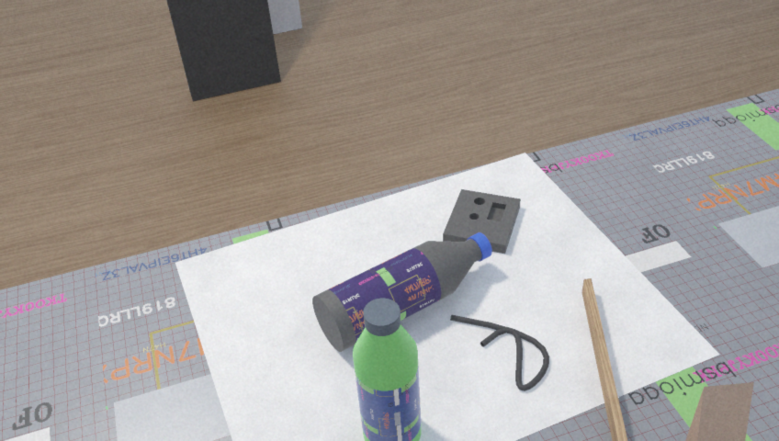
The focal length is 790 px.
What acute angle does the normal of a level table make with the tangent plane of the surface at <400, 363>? About 24 degrees.
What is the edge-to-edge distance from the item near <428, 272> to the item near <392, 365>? About 7cm.
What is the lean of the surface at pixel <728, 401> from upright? About 17 degrees.
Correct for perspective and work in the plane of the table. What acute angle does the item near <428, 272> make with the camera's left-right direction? About 33 degrees.
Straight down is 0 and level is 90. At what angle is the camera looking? About 49 degrees.
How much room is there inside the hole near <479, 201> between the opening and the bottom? About 1cm.
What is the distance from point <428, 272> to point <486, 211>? About 17cm.
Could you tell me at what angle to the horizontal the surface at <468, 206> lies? About 0 degrees.
